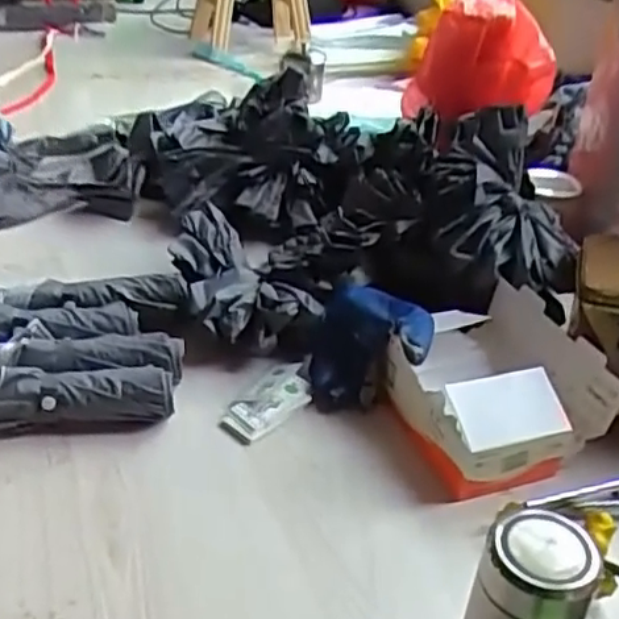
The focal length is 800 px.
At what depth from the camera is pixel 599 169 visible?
40.92 inches

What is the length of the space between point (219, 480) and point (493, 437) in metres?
0.257

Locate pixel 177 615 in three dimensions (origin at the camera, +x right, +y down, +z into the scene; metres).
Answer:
(-0.104, 0.241, 0.621)

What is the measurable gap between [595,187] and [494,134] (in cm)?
22.0

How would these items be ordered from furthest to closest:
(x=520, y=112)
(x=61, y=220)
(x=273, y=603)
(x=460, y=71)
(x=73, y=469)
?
(x=61, y=220) > (x=460, y=71) > (x=520, y=112) > (x=73, y=469) > (x=273, y=603)

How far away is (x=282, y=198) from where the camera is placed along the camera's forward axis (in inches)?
44.11

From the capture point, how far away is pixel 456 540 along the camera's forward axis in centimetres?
68.1

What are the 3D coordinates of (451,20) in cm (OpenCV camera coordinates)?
(17.7, -36.1, 101.8)

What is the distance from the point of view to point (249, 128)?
123.0 cm

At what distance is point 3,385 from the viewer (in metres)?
0.757

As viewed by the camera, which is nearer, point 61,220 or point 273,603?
point 273,603

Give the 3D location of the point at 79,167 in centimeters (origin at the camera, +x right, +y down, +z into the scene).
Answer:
(-35.7, -22.0, 124.0)

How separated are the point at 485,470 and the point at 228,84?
120.1 centimetres

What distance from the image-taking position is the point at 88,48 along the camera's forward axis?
2.033 meters

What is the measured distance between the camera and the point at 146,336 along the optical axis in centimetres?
84.8

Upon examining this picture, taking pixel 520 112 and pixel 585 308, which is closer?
pixel 585 308

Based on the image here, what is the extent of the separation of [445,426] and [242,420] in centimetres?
20.2

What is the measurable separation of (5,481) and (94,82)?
1.438 meters

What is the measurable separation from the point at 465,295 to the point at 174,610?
456 mm

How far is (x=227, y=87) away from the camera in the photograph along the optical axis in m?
1.676

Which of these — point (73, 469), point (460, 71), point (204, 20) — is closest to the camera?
point (73, 469)

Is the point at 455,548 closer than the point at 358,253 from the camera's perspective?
Yes

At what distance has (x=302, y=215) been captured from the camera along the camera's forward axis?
1.101 metres
